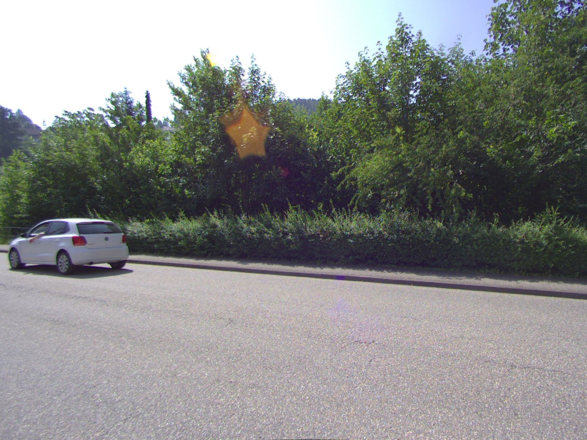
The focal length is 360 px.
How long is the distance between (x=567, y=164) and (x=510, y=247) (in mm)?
4312

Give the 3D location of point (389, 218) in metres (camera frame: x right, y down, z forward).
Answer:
(2.65, -0.04, 9.82)

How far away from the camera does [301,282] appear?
793 cm

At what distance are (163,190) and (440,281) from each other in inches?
490

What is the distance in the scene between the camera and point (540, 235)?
303 inches

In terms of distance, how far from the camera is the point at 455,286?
7416 mm

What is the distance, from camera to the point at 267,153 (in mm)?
13932

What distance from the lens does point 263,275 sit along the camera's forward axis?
892cm

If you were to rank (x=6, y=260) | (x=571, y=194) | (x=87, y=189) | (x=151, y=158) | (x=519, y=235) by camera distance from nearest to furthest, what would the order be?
(x=519, y=235) → (x=571, y=194) → (x=6, y=260) → (x=151, y=158) → (x=87, y=189)

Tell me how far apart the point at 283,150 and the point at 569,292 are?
9.57 metres

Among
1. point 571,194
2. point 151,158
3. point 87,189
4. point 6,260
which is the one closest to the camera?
point 571,194

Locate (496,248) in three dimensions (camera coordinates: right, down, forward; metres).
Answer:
(4.82, 0.64, 8.32)

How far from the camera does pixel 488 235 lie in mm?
8409

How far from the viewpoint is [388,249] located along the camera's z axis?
964 cm

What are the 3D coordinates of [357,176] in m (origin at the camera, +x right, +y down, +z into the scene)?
(1.79, -1.16, 10.03)

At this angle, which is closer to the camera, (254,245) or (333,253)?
(333,253)

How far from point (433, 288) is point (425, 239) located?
2214 millimetres

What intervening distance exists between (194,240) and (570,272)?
429 inches

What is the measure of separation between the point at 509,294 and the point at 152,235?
12.2 meters

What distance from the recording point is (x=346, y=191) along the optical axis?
525 inches

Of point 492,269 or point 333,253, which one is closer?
point 492,269

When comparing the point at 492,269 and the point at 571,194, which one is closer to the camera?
the point at 492,269

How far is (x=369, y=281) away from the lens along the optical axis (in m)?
7.86
